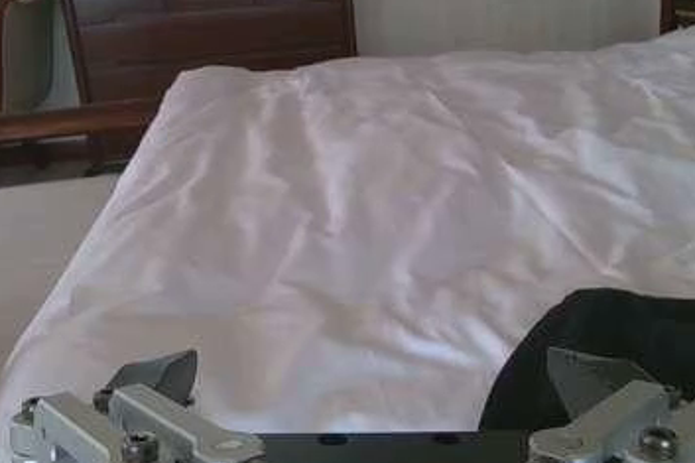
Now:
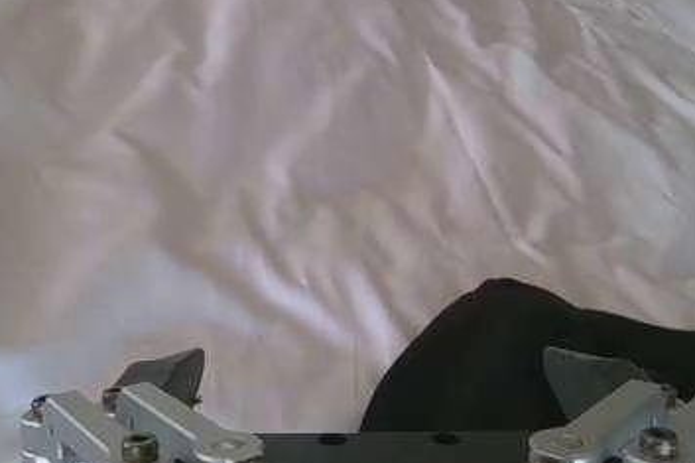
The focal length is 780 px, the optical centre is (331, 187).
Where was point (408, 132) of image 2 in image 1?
[498, 220]
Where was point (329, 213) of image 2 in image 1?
[447, 291]
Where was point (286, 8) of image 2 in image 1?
[381, 164]
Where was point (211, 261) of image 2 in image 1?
[367, 339]
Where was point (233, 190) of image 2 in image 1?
[372, 294]
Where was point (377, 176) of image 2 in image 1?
[478, 257]
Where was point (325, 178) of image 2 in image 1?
[438, 269]
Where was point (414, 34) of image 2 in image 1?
[489, 148]
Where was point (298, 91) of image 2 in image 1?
[404, 218]
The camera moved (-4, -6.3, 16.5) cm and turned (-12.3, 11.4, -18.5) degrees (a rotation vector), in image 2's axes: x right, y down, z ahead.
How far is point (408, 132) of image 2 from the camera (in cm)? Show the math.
Match in image 1: (498, 220)
Lens distortion: small
Without the rotation = (498, 220) rotated by (12.3, -11.4, 18.5) degrees = (351, 81)
Parallax in x = 351 - 408 = -57 px
Pixels from centre = 351 - 331 = 20 px
Depth = (focal length · move right - pixels from centre · move ahead) / parallax = (780 · (-4) - 20 · 16.5) / (-57) = (-3120 - 330) / (-57) = -3450 / (-57) = 60.5 cm
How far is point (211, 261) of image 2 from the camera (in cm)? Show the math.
Match in image 1: (367, 339)
Lens distortion: small
Without the rotation = (367, 339) rotated by (12.3, -11.4, 18.5) degrees = (190, 151)
Parallax in y = 151 - 261 = -110 px
Pixels from centre = 151 - 187 = -36 px
Depth = (focal length · move down - pixels from centre · move ahead) / parallax = (780 · (-6.3) - (-36) · 16.5) / (-110) = (-4914 - (-594)) / (-110) = -4320 / (-110) = 39.3 cm
